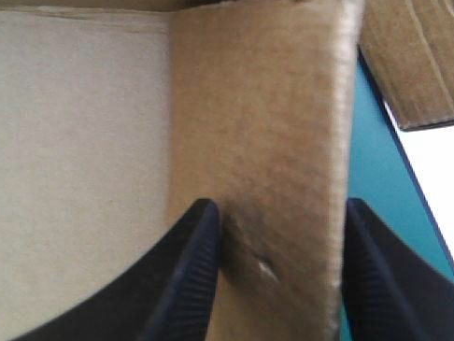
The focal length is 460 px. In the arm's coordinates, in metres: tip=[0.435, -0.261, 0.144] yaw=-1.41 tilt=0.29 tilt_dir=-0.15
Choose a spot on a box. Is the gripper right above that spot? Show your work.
Box: pixel (102, 133)
Spot straight below the gripper: (278, 232)
Offset right in the picture ≈ -0.063 m
Offset up in the picture ≈ 0.016 m
Picture right, in the arm's axes = (cos(yaw), sin(yaw)) = (cos(-1.41), sin(-1.41)) = (0.160, -0.987)
Picture up, in the arm's axes = (-sin(yaw), cos(yaw)) = (0.987, 0.160)
Move = offset right × picture right + offset up × picture up = -0.063 × (0.160, -0.987) + 0.016 × (0.987, 0.160) = (0.006, 0.065) m
Target = tip + move = (0.435, -0.261) + (0.006, 0.065) = (0.441, -0.196) m
Distance to move = √(0.006² + 0.065²) = 0.065 m
Lined up (within 0.02 m)? 0.065 ≥ 0.02, so no
